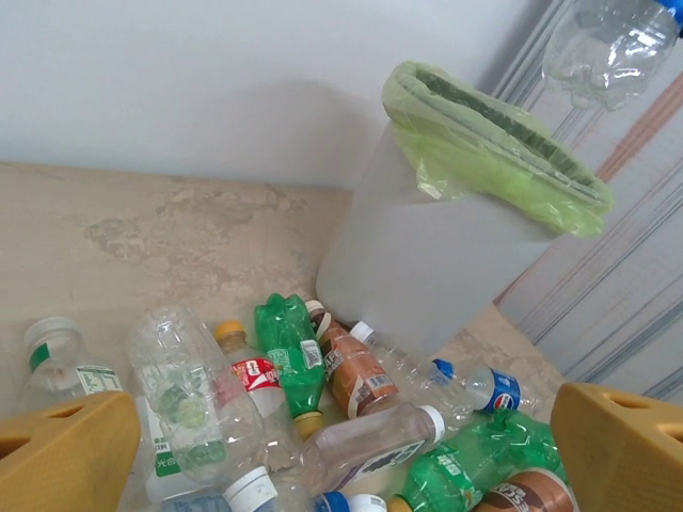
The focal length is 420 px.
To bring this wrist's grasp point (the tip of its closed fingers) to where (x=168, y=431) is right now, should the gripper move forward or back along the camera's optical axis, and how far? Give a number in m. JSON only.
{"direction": "forward", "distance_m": 0.200}

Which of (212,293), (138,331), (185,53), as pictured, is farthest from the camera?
(185,53)

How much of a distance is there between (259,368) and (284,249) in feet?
0.943

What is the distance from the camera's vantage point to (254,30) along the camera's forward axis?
591 millimetres

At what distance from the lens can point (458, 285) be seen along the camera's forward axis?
46.8cm

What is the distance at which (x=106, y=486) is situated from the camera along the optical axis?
0.083 metres

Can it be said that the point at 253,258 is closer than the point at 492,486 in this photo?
No

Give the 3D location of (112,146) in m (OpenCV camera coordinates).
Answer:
(-0.329, -0.156, 0.604)

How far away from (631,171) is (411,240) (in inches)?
19.32

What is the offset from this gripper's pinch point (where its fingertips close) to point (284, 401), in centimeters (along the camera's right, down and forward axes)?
(-4.9, 10.2, 28.7)

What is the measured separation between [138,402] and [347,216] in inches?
11.81

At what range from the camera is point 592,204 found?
38.6 cm

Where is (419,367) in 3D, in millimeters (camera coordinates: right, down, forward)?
(101, 140, 510)

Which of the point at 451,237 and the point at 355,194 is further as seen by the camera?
the point at 355,194

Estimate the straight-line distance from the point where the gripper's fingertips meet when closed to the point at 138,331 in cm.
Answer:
27.5

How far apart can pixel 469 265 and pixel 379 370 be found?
0.485 ft

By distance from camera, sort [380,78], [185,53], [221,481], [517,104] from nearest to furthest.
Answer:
[221,481] → [185,53] → [380,78] → [517,104]

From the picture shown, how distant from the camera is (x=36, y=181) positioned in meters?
0.516

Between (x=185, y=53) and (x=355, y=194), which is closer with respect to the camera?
(x=355, y=194)

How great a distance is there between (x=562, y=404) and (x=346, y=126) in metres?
0.754

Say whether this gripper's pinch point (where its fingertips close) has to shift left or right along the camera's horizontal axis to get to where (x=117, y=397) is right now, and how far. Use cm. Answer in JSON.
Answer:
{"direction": "left", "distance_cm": 4.8}

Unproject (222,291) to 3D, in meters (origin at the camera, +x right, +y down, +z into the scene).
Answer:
(-0.142, 0.047, 0.514)

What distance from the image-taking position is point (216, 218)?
2.044 ft

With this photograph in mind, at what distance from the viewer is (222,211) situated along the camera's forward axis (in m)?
0.644

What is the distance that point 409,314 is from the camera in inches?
19.87

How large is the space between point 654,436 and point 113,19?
24.65 inches

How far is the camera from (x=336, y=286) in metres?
0.526
